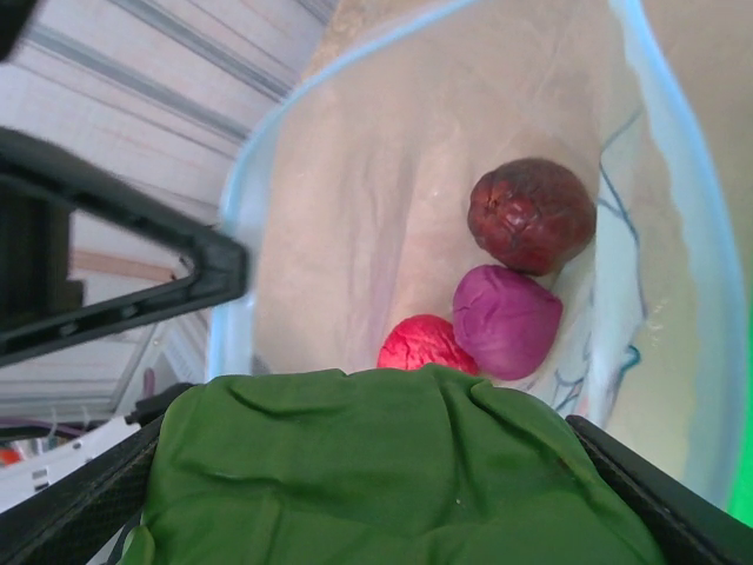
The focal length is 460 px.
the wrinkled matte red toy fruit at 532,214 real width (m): 0.075
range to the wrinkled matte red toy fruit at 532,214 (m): 0.275
